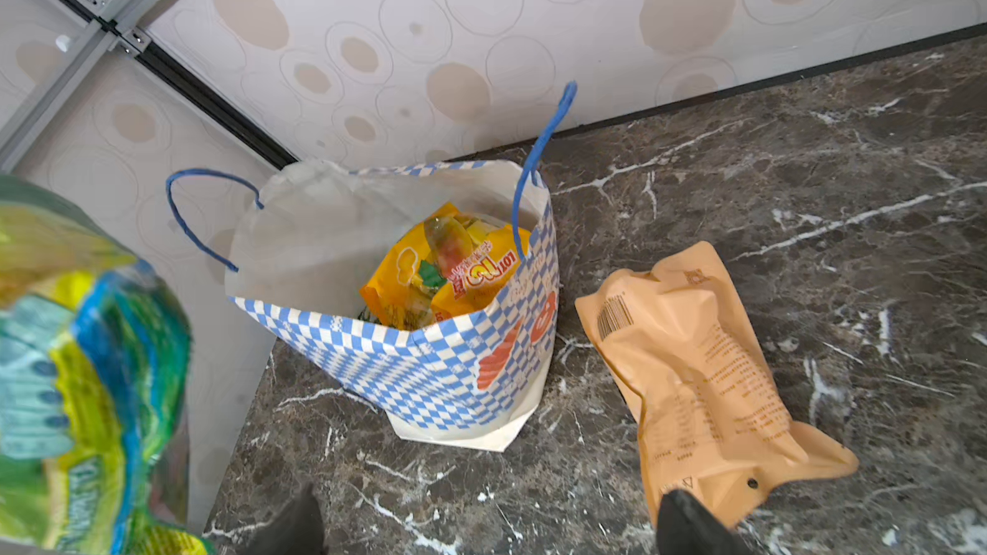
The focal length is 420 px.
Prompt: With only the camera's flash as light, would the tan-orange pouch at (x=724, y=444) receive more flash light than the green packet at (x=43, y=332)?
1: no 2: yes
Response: 1

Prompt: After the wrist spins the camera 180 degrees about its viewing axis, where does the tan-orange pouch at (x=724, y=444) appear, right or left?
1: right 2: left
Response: 2

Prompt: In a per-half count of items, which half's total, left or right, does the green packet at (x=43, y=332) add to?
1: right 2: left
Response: 2

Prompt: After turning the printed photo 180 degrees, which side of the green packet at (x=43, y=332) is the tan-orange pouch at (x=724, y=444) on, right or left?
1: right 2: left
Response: 2

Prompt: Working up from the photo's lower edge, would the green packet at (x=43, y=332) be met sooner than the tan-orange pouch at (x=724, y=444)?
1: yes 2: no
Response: 2

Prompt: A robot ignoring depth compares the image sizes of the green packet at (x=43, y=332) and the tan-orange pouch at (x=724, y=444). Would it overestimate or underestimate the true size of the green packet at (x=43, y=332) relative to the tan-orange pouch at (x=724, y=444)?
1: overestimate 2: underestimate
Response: 1

